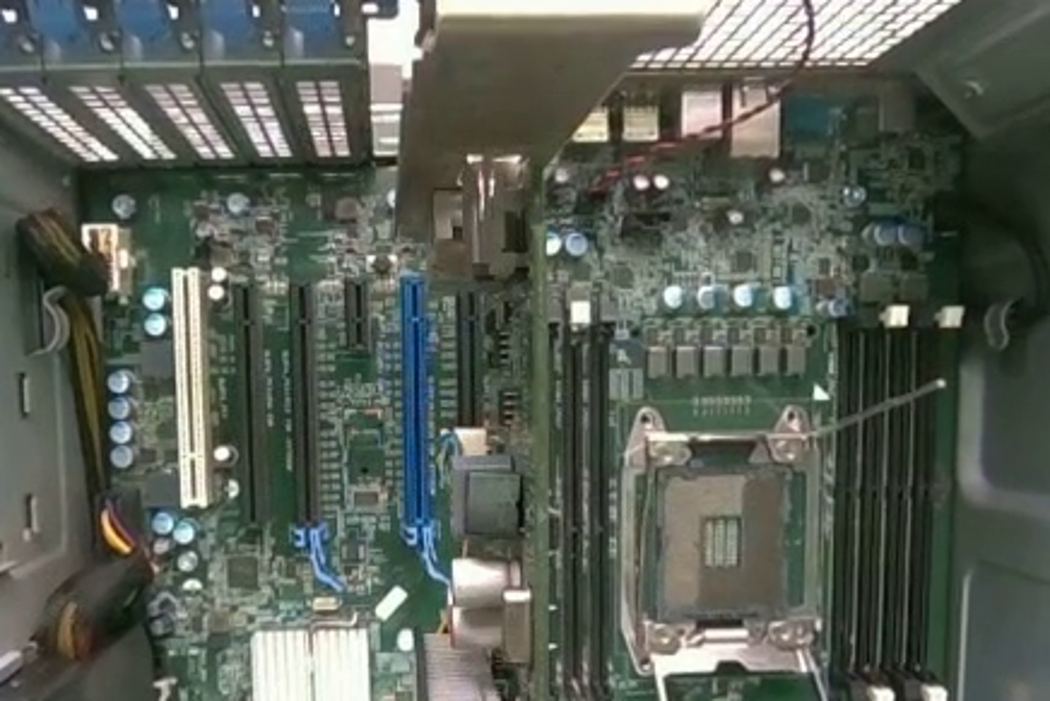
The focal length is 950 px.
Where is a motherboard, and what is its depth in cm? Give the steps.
Pixel: (326, 410)
Edges: (116, 480), (947, 480)
Apparent span = 947 − 116 = 831 px
Physical span ≈ 31.5 cm
Depth = focal length × physical span ÷ apparent span = 950 × 31.5 ÷ 831 = 36.0 cm
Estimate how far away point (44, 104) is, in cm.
26.4
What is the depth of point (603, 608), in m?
0.36
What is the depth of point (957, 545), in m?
0.36
